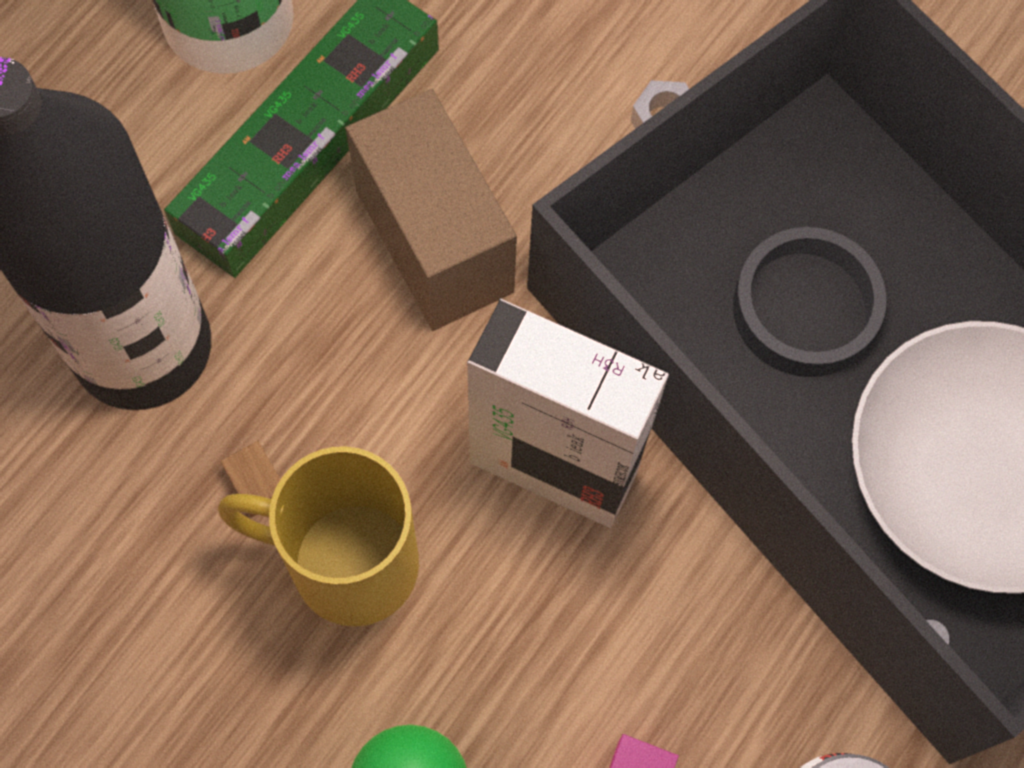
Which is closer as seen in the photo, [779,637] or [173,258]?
[173,258]

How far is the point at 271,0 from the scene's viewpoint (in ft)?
3.33

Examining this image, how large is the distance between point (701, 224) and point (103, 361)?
15.09 inches

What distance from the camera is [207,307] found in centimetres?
100.3

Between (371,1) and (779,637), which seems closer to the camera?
(779,637)

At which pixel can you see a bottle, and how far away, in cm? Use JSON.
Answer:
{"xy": [94, 248], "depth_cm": 77.4}

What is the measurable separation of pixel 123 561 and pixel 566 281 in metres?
0.31

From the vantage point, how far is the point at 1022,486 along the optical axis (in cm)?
96.5

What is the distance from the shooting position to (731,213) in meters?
1.03

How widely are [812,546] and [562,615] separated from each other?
158 millimetres

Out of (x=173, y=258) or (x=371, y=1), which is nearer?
(x=173, y=258)

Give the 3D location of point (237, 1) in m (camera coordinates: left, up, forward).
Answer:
(0.169, 0.236, 0.988)

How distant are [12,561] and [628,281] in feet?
1.35

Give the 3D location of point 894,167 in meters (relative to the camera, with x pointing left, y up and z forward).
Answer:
(-0.249, 0.141, 1.041)

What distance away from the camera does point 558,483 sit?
36.37 inches

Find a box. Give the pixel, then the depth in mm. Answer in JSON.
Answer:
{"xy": [559, 412], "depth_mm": 811}

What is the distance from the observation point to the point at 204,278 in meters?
1.01

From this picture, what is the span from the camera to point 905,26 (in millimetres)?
956

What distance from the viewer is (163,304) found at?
2.874 feet
